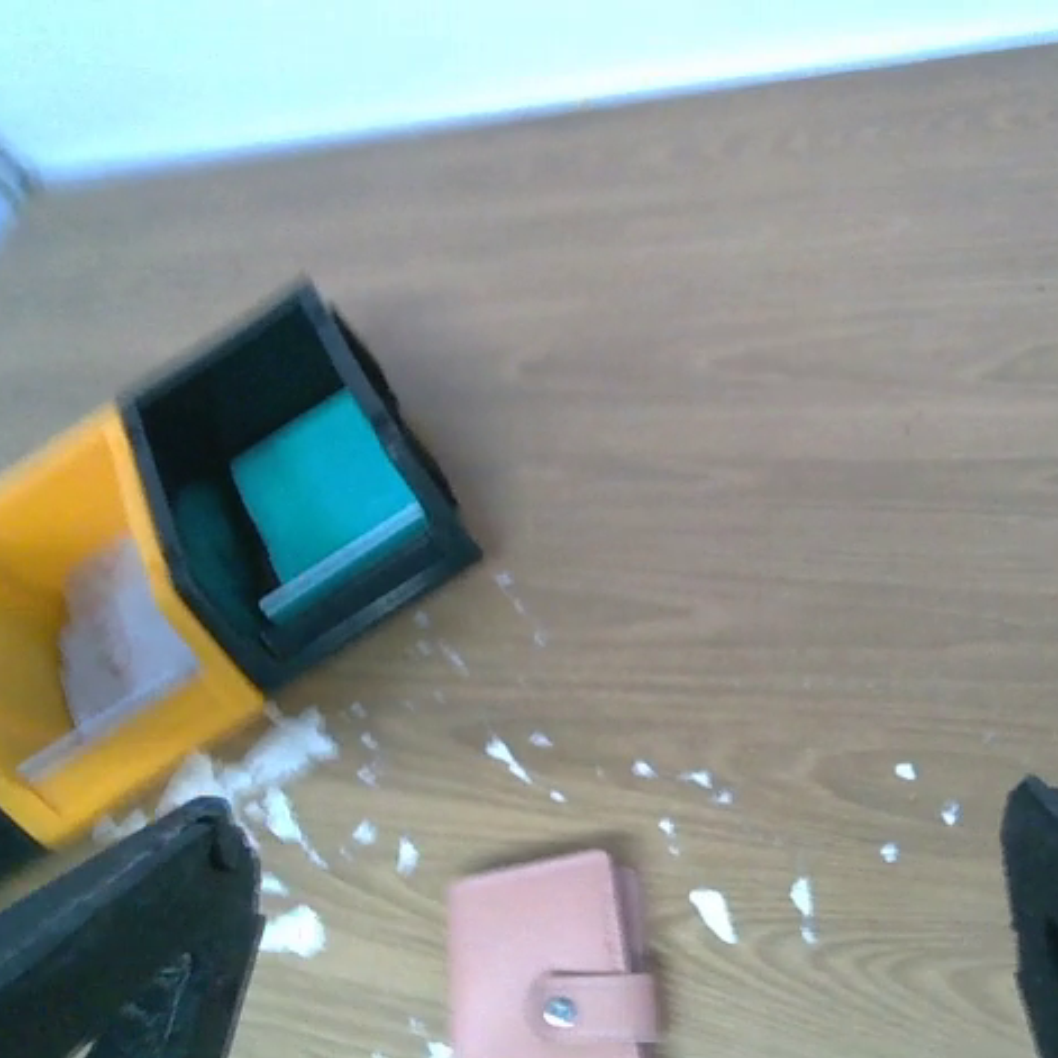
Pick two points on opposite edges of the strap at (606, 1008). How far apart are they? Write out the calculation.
True size ≈ 4.5 cm
Edges: (531, 1008), (657, 1008)
Size in the image = 657 − 531 = 126 px
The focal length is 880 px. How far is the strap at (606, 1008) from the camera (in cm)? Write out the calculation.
Distance from the camera = focal length × true size / size in the image = 880 × 4.5 / 126 = 31.4 cm
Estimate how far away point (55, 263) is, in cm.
69.5
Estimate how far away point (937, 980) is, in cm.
30.3
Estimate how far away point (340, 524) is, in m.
0.455
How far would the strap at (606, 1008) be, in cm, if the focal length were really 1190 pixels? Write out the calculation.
Distance from the camera = focal length × true size / size in the image = 1190 × 4.5 / 126 = 42.5 cm
